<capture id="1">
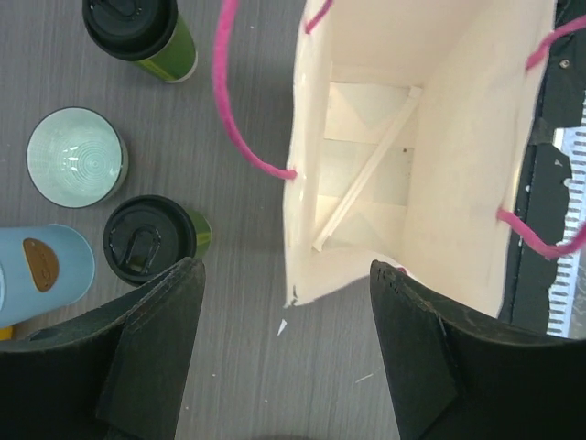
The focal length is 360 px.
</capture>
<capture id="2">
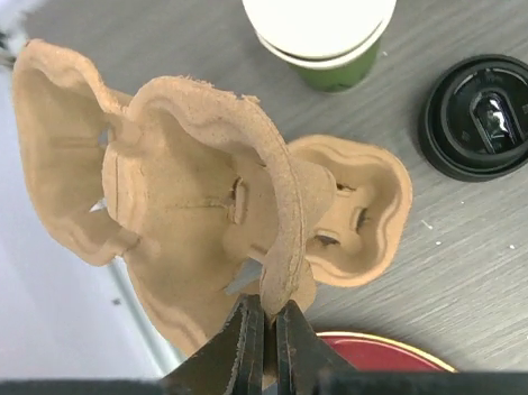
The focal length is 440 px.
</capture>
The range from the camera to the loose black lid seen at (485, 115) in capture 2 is 307 mm.
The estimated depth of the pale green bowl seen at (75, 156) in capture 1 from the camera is 426 mm.
